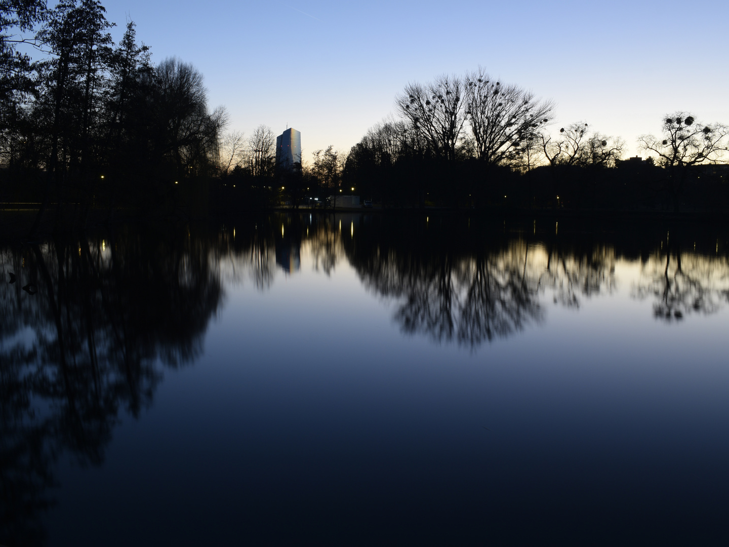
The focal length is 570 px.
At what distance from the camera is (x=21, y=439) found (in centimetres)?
426

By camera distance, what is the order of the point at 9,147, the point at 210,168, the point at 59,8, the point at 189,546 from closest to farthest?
the point at 189,546 < the point at 9,147 < the point at 59,8 < the point at 210,168

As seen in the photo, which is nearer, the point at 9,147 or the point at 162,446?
the point at 162,446

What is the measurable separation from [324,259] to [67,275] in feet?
25.7

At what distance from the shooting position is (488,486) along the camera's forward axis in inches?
140

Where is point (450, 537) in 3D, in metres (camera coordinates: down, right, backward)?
(1.40, 0.46, -3.01)

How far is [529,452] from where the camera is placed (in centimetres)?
405

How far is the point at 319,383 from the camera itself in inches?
225

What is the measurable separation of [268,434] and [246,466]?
540mm

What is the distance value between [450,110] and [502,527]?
2191 inches

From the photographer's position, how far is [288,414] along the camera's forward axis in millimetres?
4811

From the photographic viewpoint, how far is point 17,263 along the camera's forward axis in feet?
49.0

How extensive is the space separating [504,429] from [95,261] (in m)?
13.9

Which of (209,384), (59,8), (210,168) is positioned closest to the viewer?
(209,384)

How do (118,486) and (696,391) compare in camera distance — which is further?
(696,391)

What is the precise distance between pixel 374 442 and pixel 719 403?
3.41m

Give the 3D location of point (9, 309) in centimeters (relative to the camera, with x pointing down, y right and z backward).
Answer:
(58, -565, -902)

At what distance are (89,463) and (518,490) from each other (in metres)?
2.87

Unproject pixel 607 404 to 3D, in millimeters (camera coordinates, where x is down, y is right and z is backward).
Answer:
(1196, 2224, -5160)

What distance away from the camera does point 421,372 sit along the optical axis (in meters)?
6.01

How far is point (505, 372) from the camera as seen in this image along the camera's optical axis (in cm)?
603

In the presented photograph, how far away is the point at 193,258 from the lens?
1707cm

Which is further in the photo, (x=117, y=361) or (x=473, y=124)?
(x=473, y=124)
